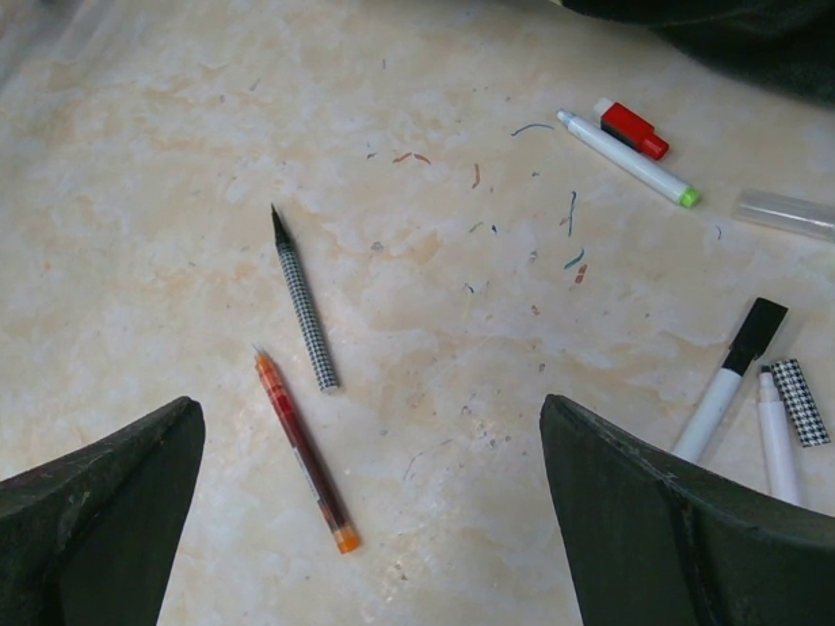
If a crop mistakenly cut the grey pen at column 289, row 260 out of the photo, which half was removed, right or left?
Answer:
left
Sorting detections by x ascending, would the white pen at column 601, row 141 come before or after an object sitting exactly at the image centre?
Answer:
after
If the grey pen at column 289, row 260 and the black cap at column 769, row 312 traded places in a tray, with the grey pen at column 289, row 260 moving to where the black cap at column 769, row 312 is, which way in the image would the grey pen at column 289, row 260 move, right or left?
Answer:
right
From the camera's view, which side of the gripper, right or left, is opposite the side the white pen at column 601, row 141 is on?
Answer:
left
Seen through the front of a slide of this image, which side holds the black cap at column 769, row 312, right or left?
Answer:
right
